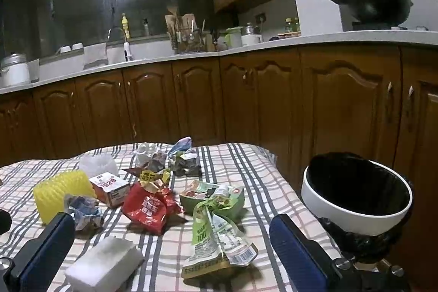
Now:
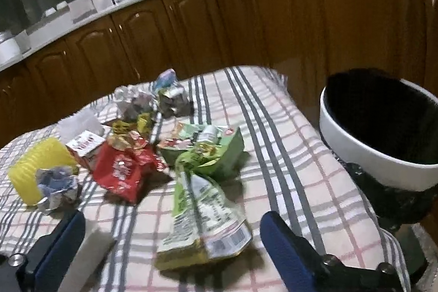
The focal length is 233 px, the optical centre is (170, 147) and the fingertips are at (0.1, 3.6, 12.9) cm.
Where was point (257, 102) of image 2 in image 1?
[254, 173]
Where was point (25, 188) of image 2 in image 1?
[51, 207]
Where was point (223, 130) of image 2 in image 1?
[232, 189]
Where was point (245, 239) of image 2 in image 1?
[252, 256]
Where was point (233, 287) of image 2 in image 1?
[241, 291]
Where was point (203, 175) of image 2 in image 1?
[221, 215]
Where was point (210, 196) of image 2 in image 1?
[226, 230]
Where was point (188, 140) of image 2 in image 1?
[203, 194]
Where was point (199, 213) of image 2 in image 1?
[219, 239]
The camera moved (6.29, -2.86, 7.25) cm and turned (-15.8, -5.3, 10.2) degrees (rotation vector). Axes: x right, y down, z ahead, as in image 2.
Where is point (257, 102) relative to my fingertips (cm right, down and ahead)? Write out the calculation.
Match in image 1: (254, 173)
Lens distortion: small
With the camera's turn undone = (254, 173) rotated by (15.8, 5.3, -10.2) degrees = (279, 90)
Parallax in x = 279 - 257 = 22 px
Pixels from centre = 279 - 170 = 109 px
Depth = (focal length * move right - pixels from centre * move ahead) / parallax = (233 * 6.29 - 109 * 7.25) / 22 = (1465.57 - 790.25) / 22 = 675.32 / 22 = 30.7 cm
Right of the camera: about 12.2 cm
Down from the camera: about -6.4 cm
From the fingertips = (right, down, depth) - fingertips = (12.2, -6.4, 30.7) - (0.1, 3.6, 12.9) = (12.1, -10.0, 17.8) cm
Would closing now pinch that exact spot? no
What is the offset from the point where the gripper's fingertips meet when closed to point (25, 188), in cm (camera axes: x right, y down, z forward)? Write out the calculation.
Match in image 1: (51, 207)
Lens distortion: too large to triangulate
Estimated depth: about 28.7 cm
Right of the camera: about -21.1 cm
Down from the camera: about 5.9 cm
From the fingertips = (right, down, depth) - fingertips = (-21.1, 5.9, 28.7) - (0.1, 3.6, 12.9) = (-21.2, 2.3, 15.8) cm
Would closing now pinch that exact spot? no
